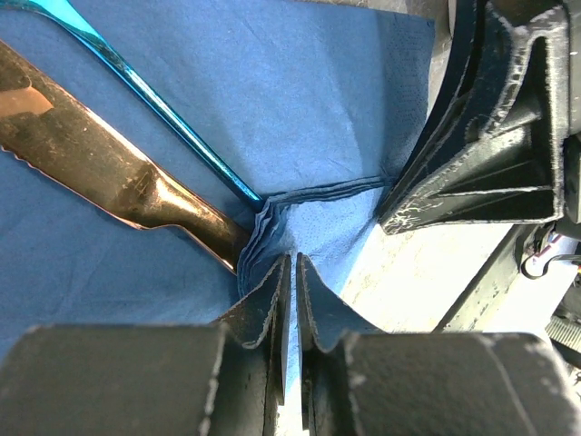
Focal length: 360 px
Question: If this picture were rotated 180 degrees, would the knife seen at (49,131) end up to the left or right of the fork seen at (150,95)?
Answer: right

Question: If the fork seen at (150,95) slides right in the image, does the sideways gap between it and the knife seen at (49,131) get smaller?
Answer: no

